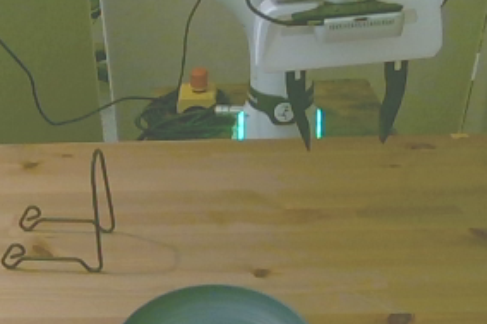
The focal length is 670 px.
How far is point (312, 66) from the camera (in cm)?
71.1
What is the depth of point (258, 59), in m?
0.707
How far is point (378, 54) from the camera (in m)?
0.704
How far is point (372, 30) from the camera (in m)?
0.693
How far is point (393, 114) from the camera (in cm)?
74.3
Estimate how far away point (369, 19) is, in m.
0.690
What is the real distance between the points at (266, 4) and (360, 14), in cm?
9.8
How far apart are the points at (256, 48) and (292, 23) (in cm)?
4.5
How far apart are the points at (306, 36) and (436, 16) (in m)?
0.134
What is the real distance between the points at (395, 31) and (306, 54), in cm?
9.4
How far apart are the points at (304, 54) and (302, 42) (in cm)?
1.3
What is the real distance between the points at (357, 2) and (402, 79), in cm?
10.9
